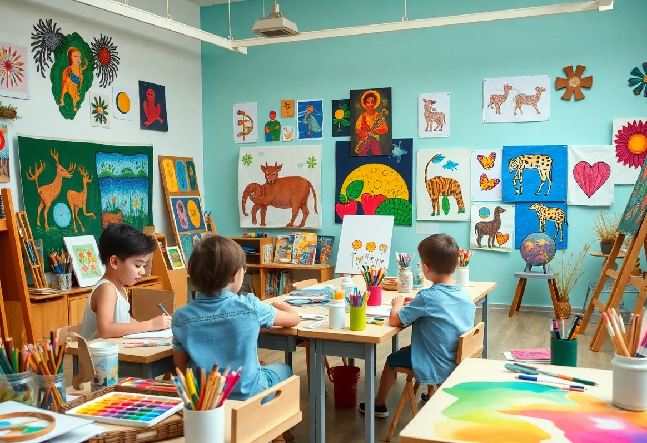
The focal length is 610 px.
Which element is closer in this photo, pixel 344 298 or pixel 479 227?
pixel 344 298

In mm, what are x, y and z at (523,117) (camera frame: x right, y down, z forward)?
(2064, -1073, 6296)

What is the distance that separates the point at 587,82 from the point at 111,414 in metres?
5.84

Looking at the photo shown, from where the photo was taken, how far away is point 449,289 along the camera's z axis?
287 centimetres

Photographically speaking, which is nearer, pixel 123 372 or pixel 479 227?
pixel 123 372

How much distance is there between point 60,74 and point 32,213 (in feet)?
4.46

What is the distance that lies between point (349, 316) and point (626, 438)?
1.64m

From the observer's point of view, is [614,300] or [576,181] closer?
[614,300]

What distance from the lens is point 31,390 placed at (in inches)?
59.2

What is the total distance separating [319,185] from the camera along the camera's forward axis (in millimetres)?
7158

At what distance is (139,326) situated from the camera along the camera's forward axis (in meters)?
2.65

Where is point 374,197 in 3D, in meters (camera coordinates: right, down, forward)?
(0.58, -0.27, 6.91)

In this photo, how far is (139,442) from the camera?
140cm

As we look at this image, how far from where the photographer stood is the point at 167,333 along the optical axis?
264 cm

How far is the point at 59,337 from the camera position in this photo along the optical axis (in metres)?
2.52

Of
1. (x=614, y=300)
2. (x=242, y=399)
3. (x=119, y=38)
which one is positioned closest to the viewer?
(x=242, y=399)

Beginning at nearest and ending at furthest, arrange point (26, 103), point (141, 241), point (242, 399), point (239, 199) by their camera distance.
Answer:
1. point (242, 399)
2. point (141, 241)
3. point (26, 103)
4. point (239, 199)

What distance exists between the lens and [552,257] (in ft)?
19.7

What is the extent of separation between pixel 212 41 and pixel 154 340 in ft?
14.9

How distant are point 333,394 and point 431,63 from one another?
13.5 feet

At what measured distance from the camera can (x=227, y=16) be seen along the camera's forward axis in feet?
25.1

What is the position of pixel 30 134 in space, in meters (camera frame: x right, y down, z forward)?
(-2.57, -0.76, 5.39)

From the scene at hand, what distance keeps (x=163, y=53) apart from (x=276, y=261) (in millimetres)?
2719
